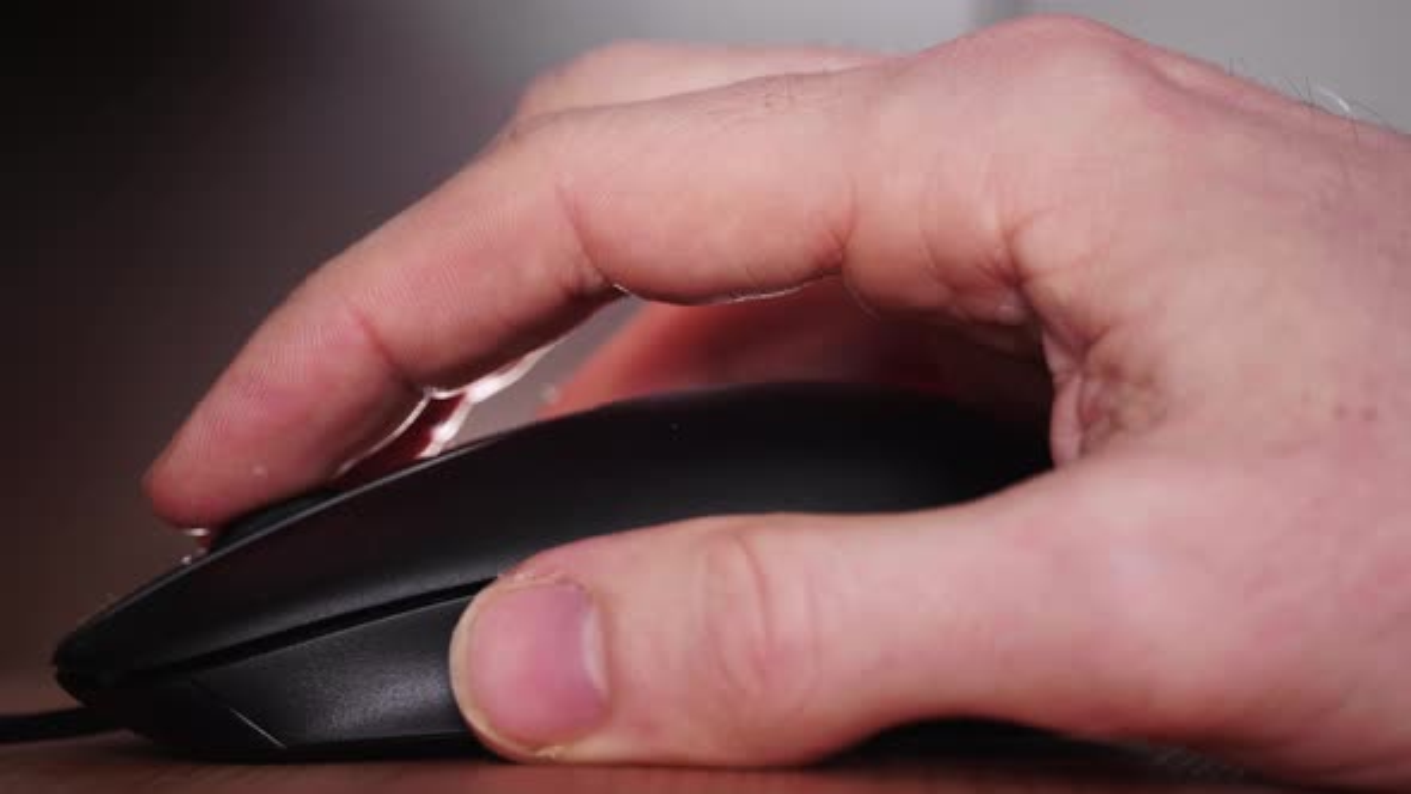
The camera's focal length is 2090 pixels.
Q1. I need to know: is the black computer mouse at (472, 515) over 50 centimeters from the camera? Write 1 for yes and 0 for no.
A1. 0

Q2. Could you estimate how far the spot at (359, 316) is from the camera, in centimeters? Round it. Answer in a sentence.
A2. I'd estimate 27 centimeters.

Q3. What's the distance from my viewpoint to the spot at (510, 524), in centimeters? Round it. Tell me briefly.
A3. Estimated at 22 centimeters.

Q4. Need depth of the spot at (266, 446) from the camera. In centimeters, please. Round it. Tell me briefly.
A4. 27 centimeters.

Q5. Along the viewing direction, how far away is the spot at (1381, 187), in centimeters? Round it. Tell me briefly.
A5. 21 centimeters from the camera.

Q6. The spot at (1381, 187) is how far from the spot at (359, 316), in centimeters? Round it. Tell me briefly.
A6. Around 13 centimeters, point to point.

